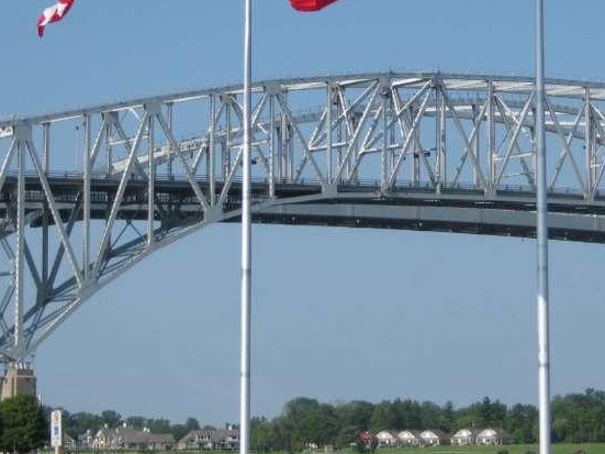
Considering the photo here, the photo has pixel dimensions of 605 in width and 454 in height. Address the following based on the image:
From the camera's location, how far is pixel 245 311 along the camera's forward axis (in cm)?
4214

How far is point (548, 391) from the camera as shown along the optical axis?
31556mm

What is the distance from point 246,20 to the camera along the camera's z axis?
41.6 m

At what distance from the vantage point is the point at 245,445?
42972 millimetres

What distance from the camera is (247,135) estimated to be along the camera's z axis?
152 feet

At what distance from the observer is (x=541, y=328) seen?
31.5 meters
